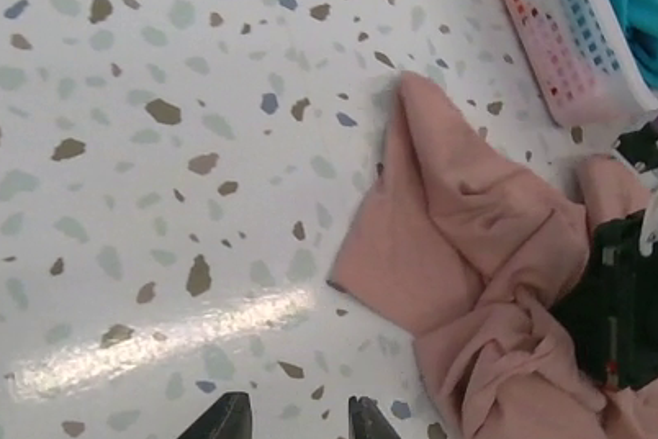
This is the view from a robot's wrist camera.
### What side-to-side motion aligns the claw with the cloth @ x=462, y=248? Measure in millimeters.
right 101

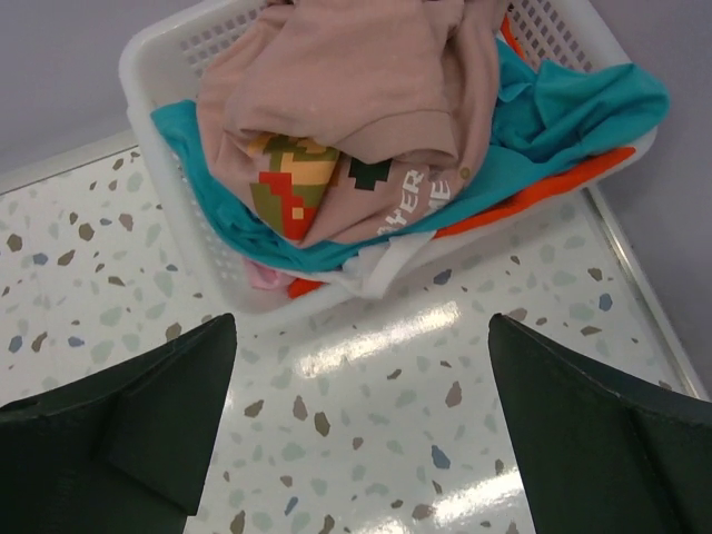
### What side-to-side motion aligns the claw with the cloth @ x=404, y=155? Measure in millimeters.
right 24

